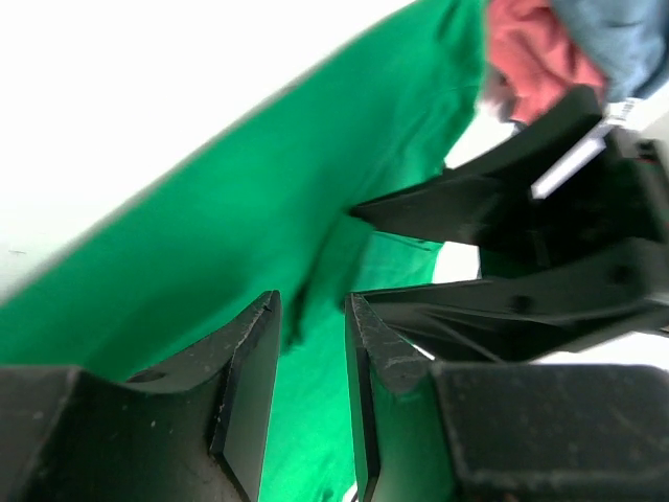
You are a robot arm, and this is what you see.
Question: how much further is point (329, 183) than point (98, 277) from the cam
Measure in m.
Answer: 0.078 m

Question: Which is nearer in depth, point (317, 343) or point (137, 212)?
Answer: point (137, 212)

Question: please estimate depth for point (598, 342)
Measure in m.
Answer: 0.148 m

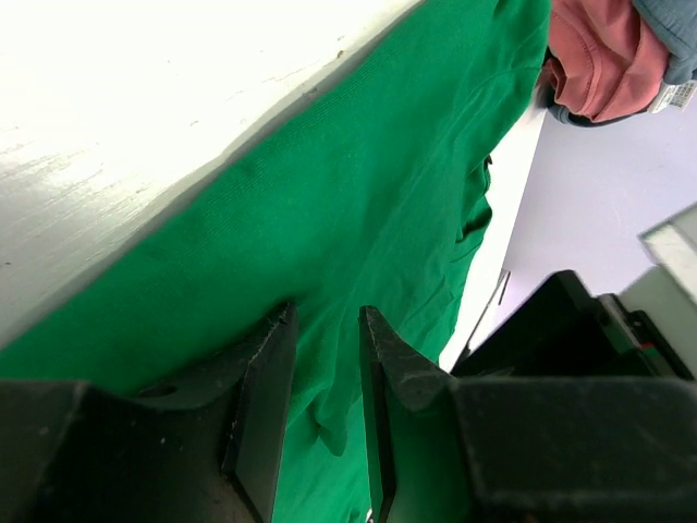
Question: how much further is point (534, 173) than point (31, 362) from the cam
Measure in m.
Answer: 0.557 m

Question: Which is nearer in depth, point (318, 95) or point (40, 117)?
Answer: point (40, 117)

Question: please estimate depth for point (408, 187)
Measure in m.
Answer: 0.197 m

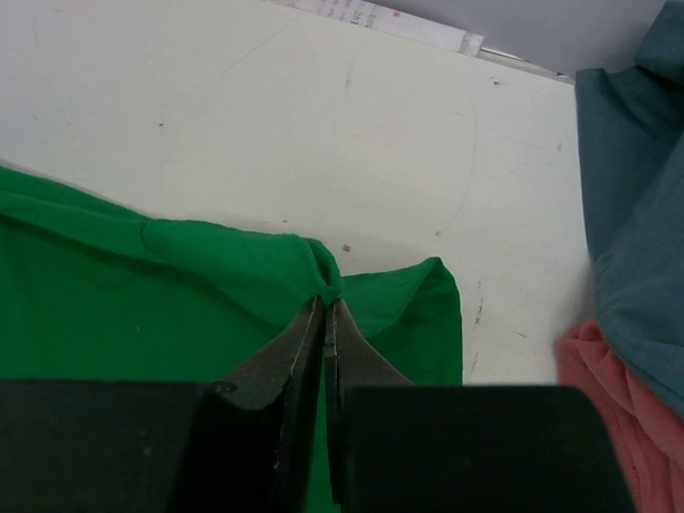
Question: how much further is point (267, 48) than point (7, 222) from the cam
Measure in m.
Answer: 0.063 m

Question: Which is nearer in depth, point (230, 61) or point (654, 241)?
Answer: point (654, 241)

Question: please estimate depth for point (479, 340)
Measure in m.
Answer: 0.318 m

